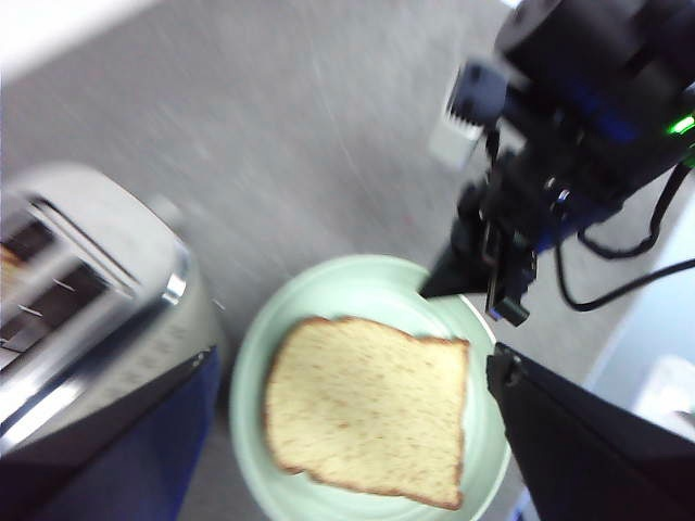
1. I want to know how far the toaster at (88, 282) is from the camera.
0.316 metres, roughly.
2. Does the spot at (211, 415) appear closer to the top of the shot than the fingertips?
No.
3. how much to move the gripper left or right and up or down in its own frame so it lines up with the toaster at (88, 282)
Move 0.170 metres to the left and 0.052 metres down.
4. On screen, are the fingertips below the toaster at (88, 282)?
Yes.
